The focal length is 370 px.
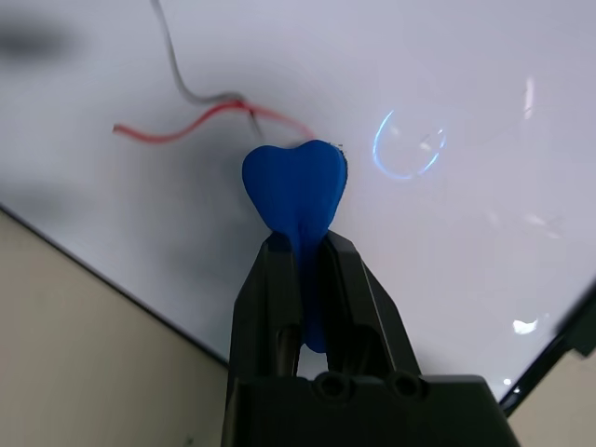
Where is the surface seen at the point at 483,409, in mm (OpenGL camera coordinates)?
(33, -32, -62)

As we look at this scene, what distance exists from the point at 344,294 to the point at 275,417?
4.3cm

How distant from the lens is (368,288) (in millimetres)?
99

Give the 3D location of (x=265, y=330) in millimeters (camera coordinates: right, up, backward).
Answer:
(-6, -24, -83)

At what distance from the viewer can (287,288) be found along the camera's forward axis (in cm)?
9.3

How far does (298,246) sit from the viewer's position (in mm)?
124

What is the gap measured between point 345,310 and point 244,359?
0.029 meters

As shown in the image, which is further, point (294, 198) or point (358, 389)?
point (294, 198)

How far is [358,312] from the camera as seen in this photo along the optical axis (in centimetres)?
9.0

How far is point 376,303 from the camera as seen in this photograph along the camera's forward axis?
0.095 meters

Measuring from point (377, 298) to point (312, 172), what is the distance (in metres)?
0.048

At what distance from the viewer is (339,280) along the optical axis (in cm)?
10.3

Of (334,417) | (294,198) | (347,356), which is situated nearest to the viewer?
(334,417)

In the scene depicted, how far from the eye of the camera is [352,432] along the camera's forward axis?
58 millimetres

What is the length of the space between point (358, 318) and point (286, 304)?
0.018 meters

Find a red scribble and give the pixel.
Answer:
(220,109)

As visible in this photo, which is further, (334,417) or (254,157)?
(254,157)

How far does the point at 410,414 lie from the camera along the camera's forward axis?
0.061 meters

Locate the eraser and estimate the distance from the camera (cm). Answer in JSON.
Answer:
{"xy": [296, 186], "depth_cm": 12.4}
